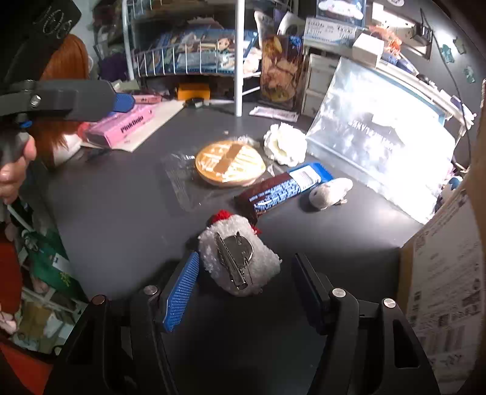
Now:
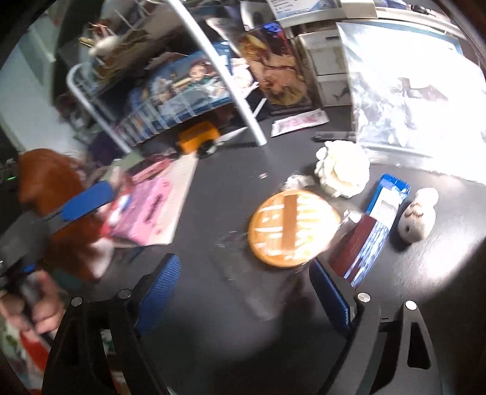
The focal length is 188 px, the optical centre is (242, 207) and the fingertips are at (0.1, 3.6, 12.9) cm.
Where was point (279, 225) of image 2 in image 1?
[221, 156]
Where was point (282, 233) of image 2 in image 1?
[219, 160]
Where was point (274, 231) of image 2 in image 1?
[215, 157]
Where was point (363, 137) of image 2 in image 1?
[312, 135]
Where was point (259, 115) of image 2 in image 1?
[248, 96]
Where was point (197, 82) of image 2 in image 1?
[218, 51]
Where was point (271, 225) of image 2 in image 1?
[214, 154]
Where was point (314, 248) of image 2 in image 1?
[239, 176]
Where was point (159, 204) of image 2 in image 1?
[137, 124]
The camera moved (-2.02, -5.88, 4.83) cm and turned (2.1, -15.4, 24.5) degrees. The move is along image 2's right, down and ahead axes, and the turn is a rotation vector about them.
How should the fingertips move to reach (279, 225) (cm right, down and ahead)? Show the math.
Match in image 1: (221, 156)
Lens distortion: small
With the camera's turn undone = (221, 156) rotated by (-2.1, 15.4, -24.5) degrees = (253, 166)
Shift in y = 166 − 225 = -59 px
Pixels from centre = 166 − 207 = -41 px
Depth = (focal length × move down − pixels from centre × move ahead) ÷ shift = (188 × (-5.88) − (-41) × 4.83) ÷ (-59) = (-1105.44 − (-198.03)) ÷ (-59) = -907.41 ÷ (-59) = 15.4 cm
Right of the camera = (x − centre x) × depth ÷ focal length = (279 − 242) × 15.4 ÷ 188 = 3.0 cm
Down from the camera = (y − centre y) × depth ÷ focal length = (225 − 207) × 15.4 ÷ 188 = 1.5 cm
From the fingertips = (right, down, depth) − fingertips = (3.0, 1.5, 15.4) − (0.1, 3.6, 12.9) = (2.9, -2.1, 2.5) cm
Between the fingers? no
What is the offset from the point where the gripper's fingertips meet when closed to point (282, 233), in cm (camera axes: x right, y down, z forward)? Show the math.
Match in image 1: (219, 160)
Lens distortion: small
With the camera's turn undone = (219, 160) rotated by (-2.1, 15.4, -24.5) degrees = (253, 170)
Shift in y = 170 − 233 = -63 px
Pixels from centre = 170 − 207 = -37 px
Depth = (focal length × move down − pixels from centre × move ahead) ÷ shift = (188 × (-5.88) − (-37) × 4.83) ÷ (-63) = (-1105.44 − (-178.71)) ÷ (-63) = -926.73 ÷ (-63) = 14.7 cm
Right of the camera = (x − centre x) × depth ÷ focal length = (282 − 242) × 14.7 ÷ 188 = 3.1 cm
Down from the camera = (y − centre y) × depth ÷ focal length = (233 − 207) × 14.7 ÷ 188 = 2.0 cm
From the fingertips = (right, down, depth) − fingertips = (3.1, 2.0, 14.7) − (0.1, 3.6, 12.9) = (3.0, -1.6, 1.8) cm
Between the fingers? no
